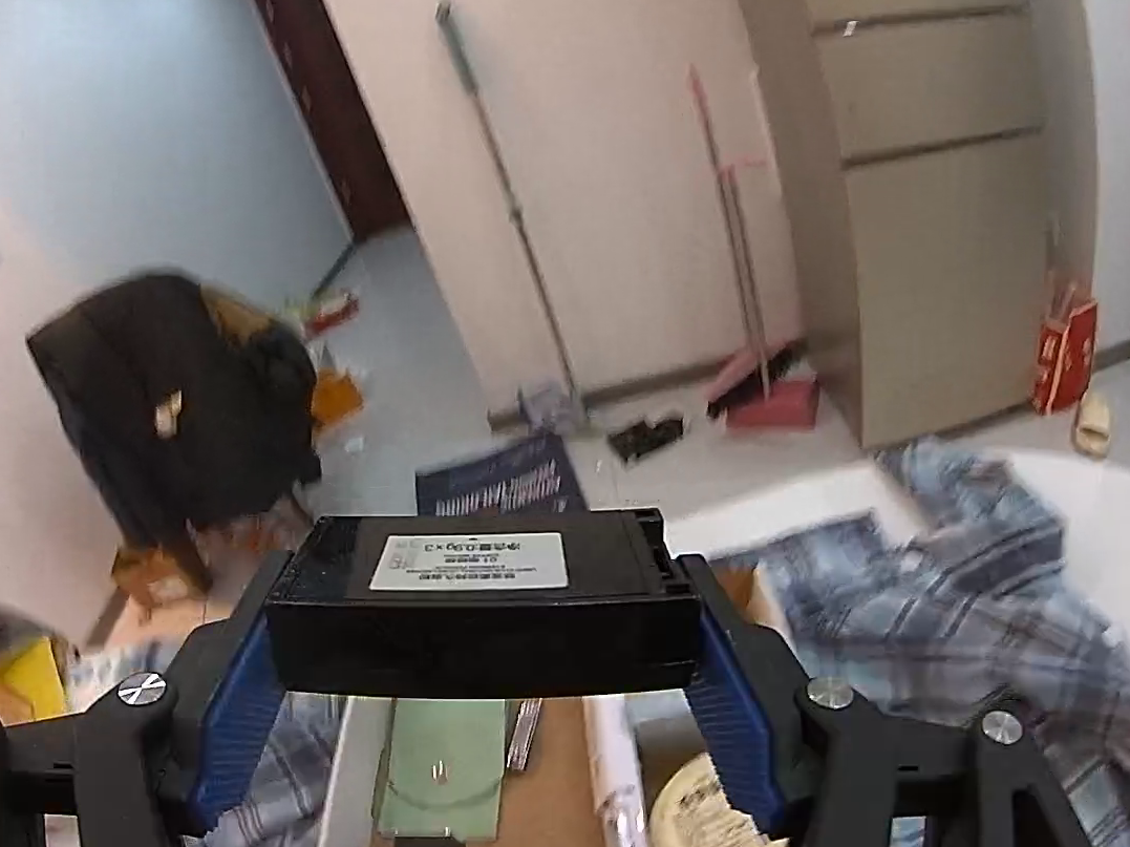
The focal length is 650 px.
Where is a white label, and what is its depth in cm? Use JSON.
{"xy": [470, 562], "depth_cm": 10.5}
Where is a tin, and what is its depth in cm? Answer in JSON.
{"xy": [712, 821], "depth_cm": 21.4}
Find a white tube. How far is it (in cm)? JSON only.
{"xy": [613, 783], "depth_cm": 25.5}
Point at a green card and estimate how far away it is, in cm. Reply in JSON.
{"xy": [445, 764], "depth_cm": 31.9}
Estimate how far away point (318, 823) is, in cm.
30.9
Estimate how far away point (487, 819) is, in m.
0.288
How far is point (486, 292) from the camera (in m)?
1.716
